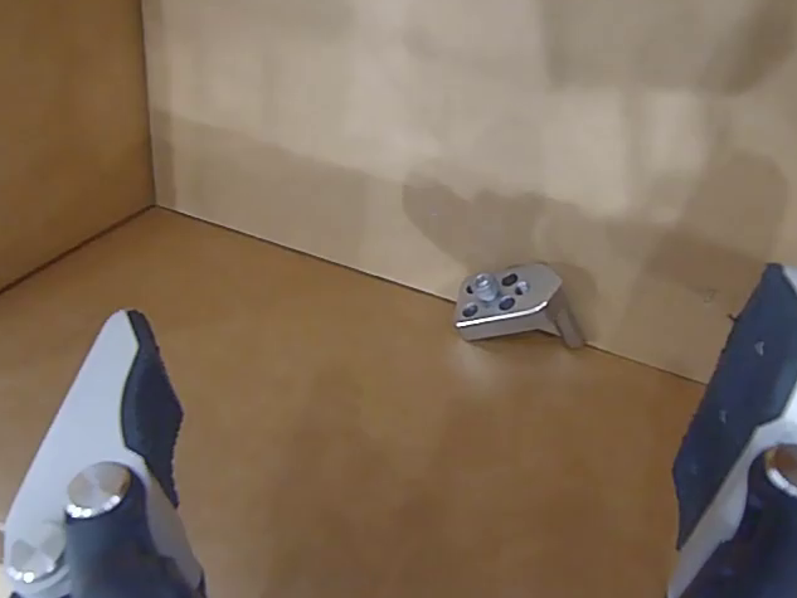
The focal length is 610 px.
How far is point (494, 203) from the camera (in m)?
0.23
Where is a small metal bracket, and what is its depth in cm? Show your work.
Position in the image: (524, 299)
Edge pixels: (456, 298), (569, 306)
Apparent size = √((569 − 456)² + (306 − 298)²) = 113 px
Real size ≈ 4.4 cm
Distance from the camera = focal length × real size / apparent size = 610 × 4.4 / 113 = 23.8 cm
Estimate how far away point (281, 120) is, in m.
0.23
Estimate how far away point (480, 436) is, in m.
0.20
